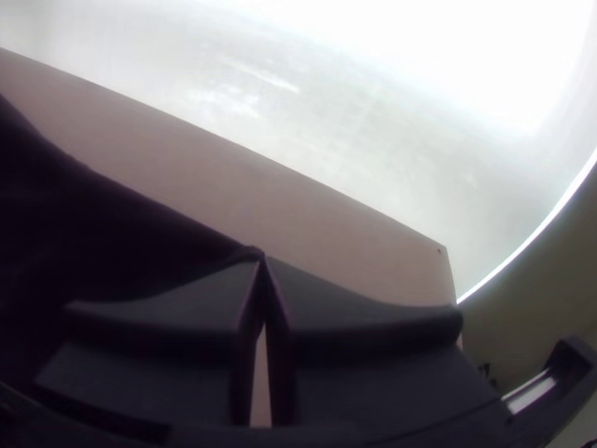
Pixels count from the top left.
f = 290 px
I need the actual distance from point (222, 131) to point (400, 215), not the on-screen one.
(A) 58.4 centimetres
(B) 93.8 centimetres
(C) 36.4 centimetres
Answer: (C) 36.4 centimetres
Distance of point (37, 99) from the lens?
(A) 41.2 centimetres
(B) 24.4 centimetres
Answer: (B) 24.4 centimetres
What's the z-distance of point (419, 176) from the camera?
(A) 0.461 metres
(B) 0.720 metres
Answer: (A) 0.461 metres
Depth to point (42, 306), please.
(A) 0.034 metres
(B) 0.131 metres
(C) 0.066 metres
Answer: (B) 0.131 metres
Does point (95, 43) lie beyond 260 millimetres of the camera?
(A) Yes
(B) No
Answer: (A) Yes
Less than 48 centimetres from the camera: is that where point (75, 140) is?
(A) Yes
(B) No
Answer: (A) Yes
